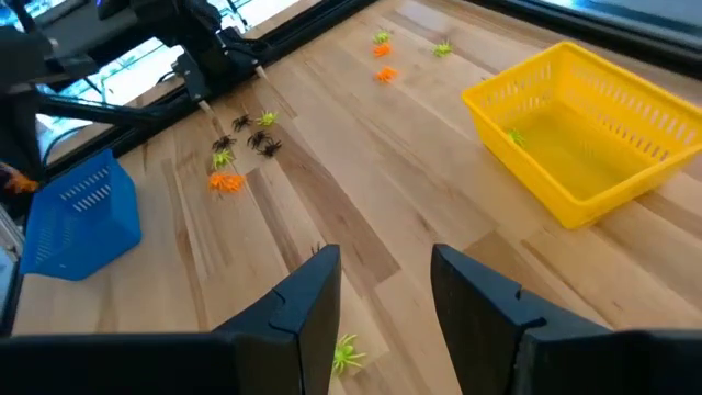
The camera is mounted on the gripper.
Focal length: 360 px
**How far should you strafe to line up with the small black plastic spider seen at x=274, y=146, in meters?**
0.120 meters to the left.

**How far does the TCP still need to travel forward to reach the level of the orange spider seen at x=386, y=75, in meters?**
0.409 meters.

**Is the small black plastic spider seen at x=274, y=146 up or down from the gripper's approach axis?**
Down.

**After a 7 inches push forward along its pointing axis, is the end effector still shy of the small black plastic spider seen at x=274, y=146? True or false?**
True.

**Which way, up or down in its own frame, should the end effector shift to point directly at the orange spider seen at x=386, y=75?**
Up.

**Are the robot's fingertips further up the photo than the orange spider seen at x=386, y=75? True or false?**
False.

